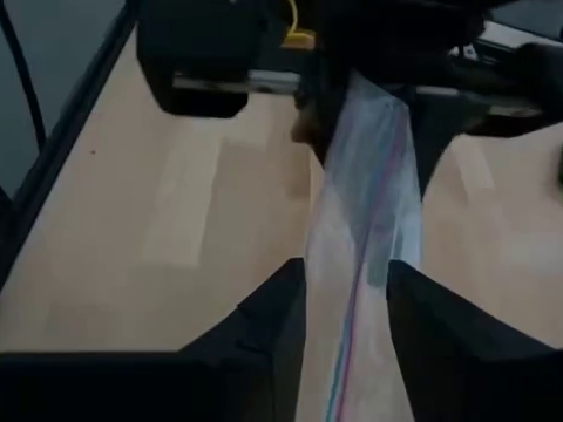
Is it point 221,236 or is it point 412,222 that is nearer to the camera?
point 412,222

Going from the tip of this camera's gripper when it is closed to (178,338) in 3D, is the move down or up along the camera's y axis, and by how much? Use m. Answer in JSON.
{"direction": "down", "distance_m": 0.067}

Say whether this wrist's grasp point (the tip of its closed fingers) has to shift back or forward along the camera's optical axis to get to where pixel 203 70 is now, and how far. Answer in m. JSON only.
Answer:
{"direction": "forward", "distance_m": 0.019}

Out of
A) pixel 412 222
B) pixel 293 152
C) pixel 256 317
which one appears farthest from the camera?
pixel 293 152

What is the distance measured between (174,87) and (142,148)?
216mm

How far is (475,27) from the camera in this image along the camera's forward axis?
0.469 feet

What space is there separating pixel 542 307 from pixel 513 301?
0.032m

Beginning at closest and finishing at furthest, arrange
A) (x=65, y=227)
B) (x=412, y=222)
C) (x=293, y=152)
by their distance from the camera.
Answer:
(x=412, y=222) → (x=65, y=227) → (x=293, y=152)

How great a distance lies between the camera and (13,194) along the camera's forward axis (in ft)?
0.960

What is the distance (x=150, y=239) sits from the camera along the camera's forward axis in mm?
294

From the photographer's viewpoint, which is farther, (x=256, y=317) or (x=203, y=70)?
(x=203, y=70)

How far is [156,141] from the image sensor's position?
34.8 centimetres

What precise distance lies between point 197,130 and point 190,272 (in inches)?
5.77

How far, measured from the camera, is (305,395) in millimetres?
253

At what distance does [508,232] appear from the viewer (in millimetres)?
376

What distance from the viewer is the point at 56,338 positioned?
0.245 metres

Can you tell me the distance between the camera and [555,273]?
0.358 metres

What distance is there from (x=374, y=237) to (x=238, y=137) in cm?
25.3

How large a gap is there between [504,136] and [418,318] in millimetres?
174

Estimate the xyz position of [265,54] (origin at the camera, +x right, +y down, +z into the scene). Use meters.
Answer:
(-0.006, -0.061, 0.148)

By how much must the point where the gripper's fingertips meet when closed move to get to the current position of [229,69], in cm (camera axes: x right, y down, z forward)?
(-3.5, -6.6, 1.9)

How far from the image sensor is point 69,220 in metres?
0.290

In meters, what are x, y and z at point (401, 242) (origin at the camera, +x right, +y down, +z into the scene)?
(0.047, 0.012, 0.146)

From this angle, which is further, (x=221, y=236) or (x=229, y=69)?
(x=221, y=236)

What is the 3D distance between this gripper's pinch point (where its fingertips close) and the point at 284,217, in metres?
0.223

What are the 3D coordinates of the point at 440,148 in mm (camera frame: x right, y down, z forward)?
(64, -25, 148)

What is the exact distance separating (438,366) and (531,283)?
1.158 feet
